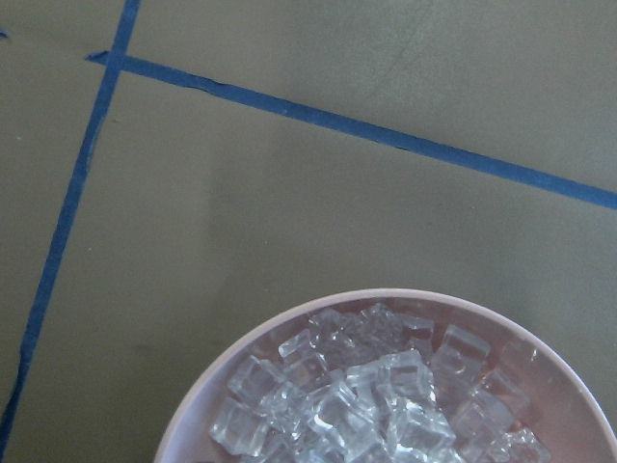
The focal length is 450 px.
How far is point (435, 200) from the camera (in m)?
0.281
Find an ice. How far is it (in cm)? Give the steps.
Pixel: (241, 429)
Edges: (216, 419), (263, 441)
Apparent span = √((263 - 216)² + (441 - 419)²) = 52 px
Real span ≈ 2.7 cm
Distance = focal length · real span / apparent span = 450 · 2.7 / 52 = 23.4 cm
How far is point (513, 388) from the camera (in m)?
0.222
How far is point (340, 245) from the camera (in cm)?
28.2
